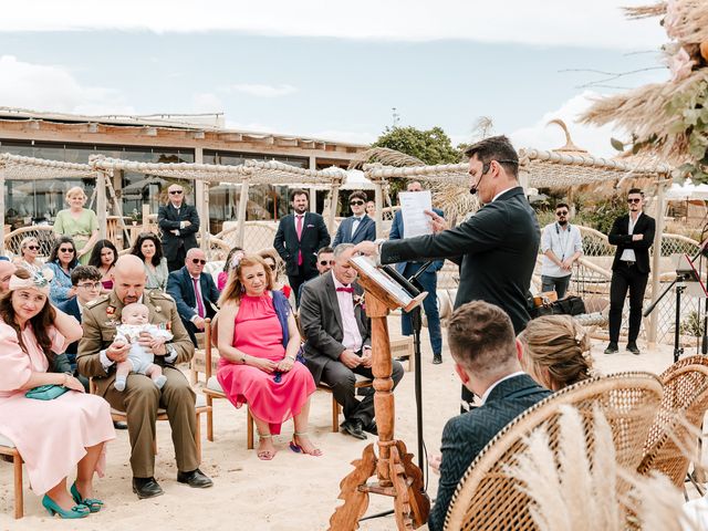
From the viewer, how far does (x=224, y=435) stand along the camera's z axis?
558 centimetres

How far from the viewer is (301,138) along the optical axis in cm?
2131

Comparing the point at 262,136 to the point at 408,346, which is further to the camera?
the point at 262,136

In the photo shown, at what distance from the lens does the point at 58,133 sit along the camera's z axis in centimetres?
1742

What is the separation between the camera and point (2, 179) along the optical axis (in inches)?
419

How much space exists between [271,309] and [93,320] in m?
1.40

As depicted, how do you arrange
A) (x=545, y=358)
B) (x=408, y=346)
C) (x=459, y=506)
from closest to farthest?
1. (x=459, y=506)
2. (x=545, y=358)
3. (x=408, y=346)

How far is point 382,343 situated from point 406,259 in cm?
41

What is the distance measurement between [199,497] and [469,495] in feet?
9.84

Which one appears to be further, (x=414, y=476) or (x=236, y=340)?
(x=236, y=340)

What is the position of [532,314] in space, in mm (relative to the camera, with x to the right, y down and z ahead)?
(1066, 294, 4215)

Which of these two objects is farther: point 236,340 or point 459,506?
point 236,340

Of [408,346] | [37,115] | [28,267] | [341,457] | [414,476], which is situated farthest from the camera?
[37,115]

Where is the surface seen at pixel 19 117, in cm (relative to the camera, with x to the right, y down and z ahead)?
(-820, -362, 1730)

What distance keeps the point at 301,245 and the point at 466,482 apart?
7.49 m

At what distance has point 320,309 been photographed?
572 cm

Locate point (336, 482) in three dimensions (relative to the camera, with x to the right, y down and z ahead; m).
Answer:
(-0.11, 1.39, 4.52)

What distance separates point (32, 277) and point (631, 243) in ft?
21.7

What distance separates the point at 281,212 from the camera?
897 inches

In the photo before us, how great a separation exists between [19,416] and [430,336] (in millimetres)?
5113

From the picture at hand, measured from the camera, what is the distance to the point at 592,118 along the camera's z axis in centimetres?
189

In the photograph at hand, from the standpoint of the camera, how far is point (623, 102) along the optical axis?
1819mm

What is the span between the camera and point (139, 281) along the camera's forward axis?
468 centimetres
